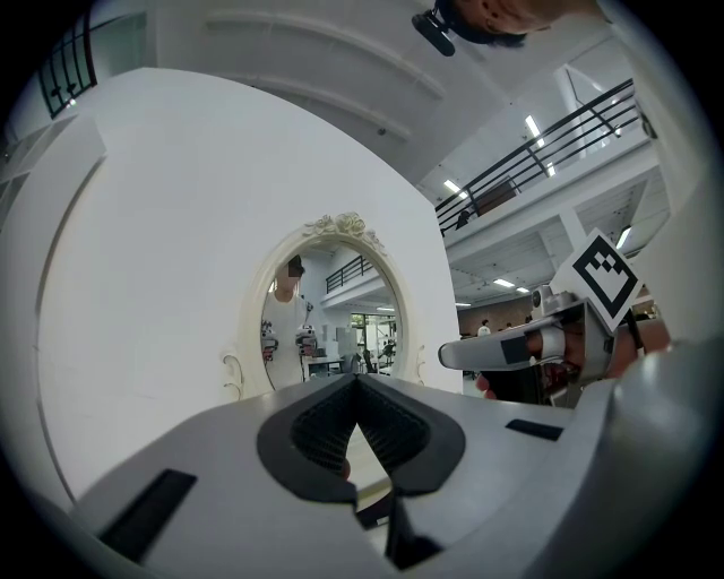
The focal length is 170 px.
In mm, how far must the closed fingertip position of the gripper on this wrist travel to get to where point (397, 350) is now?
492

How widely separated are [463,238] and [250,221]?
314.0cm

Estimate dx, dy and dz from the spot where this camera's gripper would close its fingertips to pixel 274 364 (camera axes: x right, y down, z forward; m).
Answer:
(-0.208, 0.126, 0.255)

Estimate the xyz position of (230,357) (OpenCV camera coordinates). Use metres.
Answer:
(-0.276, 0.147, 0.303)

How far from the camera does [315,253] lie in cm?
49.6

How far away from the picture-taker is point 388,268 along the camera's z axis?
598mm

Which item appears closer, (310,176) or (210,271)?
(210,271)

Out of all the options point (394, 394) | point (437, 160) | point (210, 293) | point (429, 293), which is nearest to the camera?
point (394, 394)

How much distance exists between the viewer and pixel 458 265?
328.4 centimetres

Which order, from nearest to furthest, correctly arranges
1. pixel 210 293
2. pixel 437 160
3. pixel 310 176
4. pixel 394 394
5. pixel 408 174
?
pixel 394 394 → pixel 210 293 → pixel 310 176 → pixel 437 160 → pixel 408 174

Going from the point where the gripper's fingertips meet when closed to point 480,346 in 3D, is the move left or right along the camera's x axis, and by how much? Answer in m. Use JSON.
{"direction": "right", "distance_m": 0.080}

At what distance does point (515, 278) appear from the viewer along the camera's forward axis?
13.459 ft

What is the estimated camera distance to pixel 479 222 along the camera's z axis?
2339 mm

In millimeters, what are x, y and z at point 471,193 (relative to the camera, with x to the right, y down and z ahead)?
(2070, -1763, 2550)

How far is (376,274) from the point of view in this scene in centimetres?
60.7

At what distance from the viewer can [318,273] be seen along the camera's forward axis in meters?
0.495

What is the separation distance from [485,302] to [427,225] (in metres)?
6.264

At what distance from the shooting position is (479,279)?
406.1 centimetres

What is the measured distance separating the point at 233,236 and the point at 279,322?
249mm

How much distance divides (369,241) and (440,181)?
18.217 ft

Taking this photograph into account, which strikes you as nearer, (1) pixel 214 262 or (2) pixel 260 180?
(1) pixel 214 262

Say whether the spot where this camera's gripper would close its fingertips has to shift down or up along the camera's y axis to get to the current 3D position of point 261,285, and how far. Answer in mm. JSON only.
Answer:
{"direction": "up", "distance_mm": 64}

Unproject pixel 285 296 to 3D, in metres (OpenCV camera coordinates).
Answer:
(-0.188, 0.018, 0.423)

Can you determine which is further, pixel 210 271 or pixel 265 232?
pixel 265 232

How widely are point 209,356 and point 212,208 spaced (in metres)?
0.381

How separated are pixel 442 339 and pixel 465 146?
509.2 cm

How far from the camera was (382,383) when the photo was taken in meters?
0.090
